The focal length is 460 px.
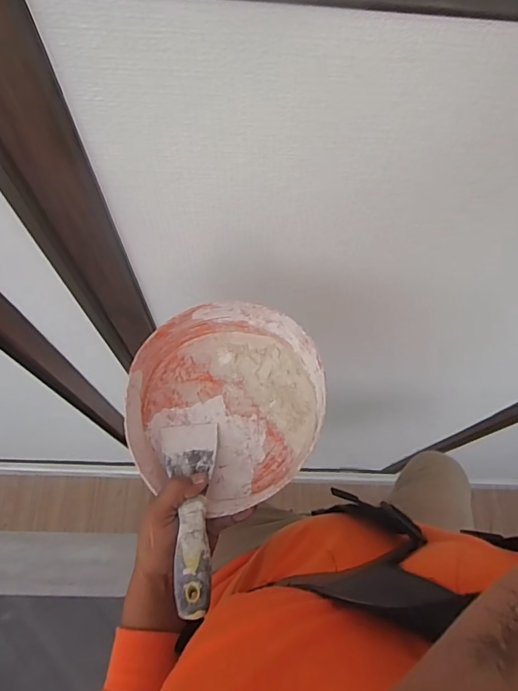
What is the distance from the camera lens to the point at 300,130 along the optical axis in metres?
0.395

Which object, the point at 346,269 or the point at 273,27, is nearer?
the point at 273,27

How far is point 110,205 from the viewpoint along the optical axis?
1.584 ft

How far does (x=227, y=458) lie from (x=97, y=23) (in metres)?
0.393

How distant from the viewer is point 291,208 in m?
0.486

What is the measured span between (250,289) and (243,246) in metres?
0.097

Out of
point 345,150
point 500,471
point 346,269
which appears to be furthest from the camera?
point 500,471

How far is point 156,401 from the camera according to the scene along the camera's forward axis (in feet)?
1.696

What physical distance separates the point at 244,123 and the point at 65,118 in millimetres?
147

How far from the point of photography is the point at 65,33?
32.6cm

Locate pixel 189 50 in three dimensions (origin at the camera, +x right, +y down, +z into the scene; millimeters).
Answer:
(-49, -208, 334)

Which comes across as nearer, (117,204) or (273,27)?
(273,27)

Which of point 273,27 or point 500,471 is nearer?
point 273,27

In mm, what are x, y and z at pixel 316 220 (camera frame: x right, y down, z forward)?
(62, -135, 501)

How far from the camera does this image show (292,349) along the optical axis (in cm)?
51.8

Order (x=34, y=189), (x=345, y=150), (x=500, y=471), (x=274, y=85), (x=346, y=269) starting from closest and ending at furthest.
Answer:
(x=274, y=85) → (x=345, y=150) → (x=34, y=189) → (x=346, y=269) → (x=500, y=471)

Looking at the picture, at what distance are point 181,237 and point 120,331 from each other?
0.300 metres

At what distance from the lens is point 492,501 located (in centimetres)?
238.6

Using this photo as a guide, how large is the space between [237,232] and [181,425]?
0.738ft

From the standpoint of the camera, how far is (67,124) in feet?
1.289

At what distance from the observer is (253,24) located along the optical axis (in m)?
0.320

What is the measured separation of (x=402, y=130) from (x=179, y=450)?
371 mm

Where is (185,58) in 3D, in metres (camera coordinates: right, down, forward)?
(-0.052, -0.205, 0.339)
